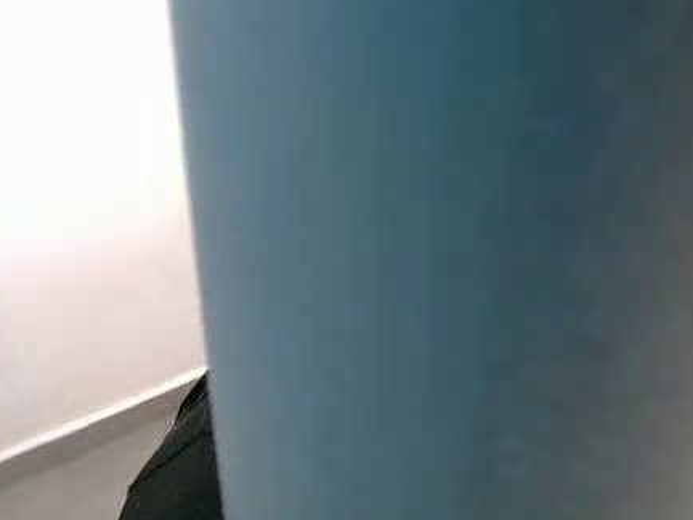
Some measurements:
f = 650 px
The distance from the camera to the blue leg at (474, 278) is 5 cm.
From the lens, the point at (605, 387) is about 5 cm away.
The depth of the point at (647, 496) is 5 cm.
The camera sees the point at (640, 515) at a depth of 5 cm.
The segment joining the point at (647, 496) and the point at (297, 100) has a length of 4 cm.
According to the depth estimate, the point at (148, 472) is 7 cm from the camera.
